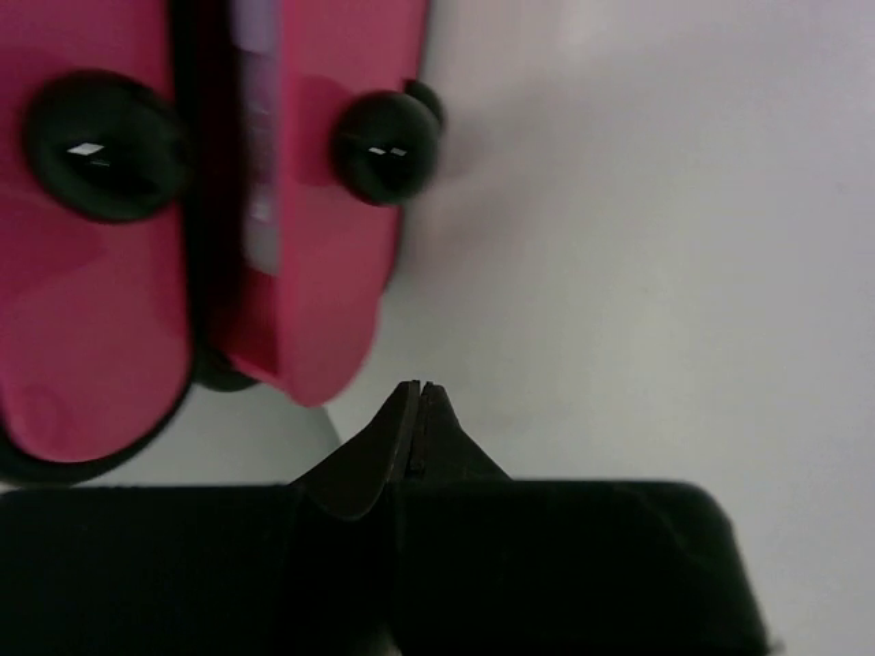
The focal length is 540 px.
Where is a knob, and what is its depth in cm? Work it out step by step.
Position in the image: (104, 142)
Edges: (106, 71), (106, 222)
Span in pixels = 222 - 71 = 151 px
True span ≈ 3.2 cm
Depth = focal length · true span / span in pixels = 540 · 3.2 / 151 = 11.4 cm
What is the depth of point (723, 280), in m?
0.20
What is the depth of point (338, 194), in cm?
16.6
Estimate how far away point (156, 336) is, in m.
0.15
